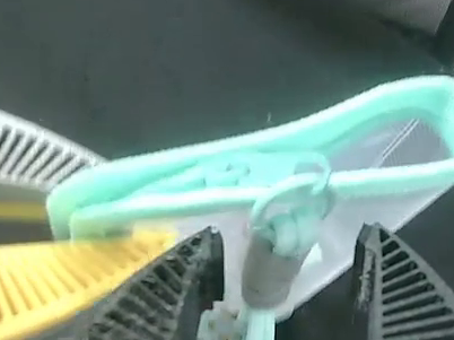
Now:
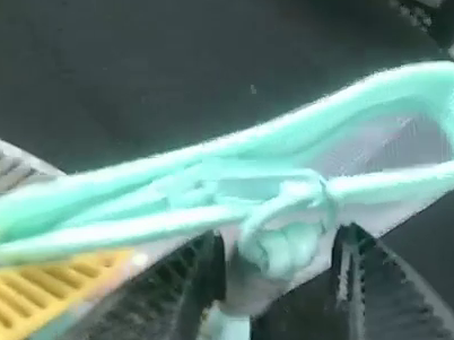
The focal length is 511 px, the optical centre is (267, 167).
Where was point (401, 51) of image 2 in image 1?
[406, 72]
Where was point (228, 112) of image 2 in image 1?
hidden
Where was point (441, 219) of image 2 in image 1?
out of view
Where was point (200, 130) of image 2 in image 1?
hidden
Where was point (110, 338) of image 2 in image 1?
on the gripper
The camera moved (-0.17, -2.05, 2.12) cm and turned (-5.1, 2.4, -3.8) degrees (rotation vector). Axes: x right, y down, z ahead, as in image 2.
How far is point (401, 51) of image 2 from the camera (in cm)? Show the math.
Same point in image 1: (406, 72)
Lens distortion: small
Corrected for the turn = (406, 72) rotated by (5.1, -2.4, 3.8) degrees = (393, 34)
Parallax in y = 34 - 51 = -17 px
Pixels from centre = 34 - 167 = -133 px
Depth = (focal length × move down - pixels from centre × move ahead) / parallax = (511 × (-2.05) - (-133) × 2.12) / (-17) = (-1047.55 - (-281.96)) / (-17) = -765.59 / (-17) = 45.0 cm
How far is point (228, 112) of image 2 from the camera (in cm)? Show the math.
Same point in image 1: hidden, so can't triangulate
Estimated depth ≈ 37.5 cm
